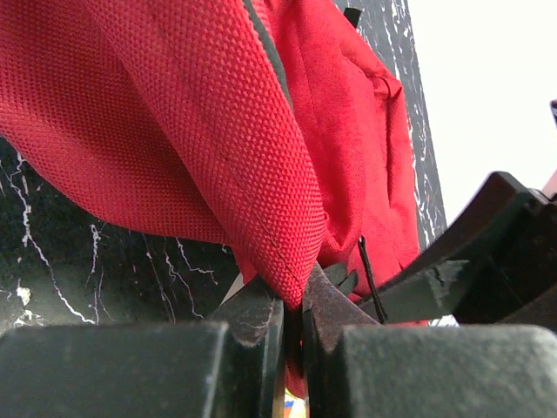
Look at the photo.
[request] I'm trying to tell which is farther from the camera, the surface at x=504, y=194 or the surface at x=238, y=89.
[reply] the surface at x=504, y=194
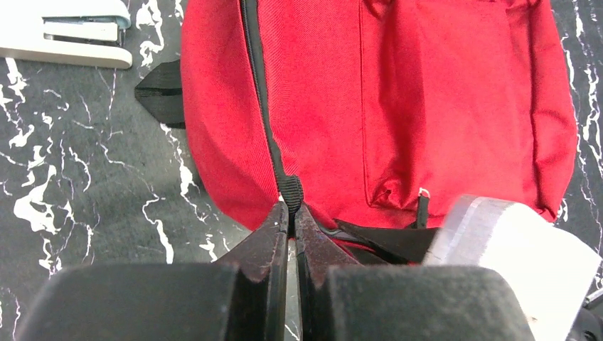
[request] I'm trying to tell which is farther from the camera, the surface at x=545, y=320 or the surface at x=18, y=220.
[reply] the surface at x=18, y=220
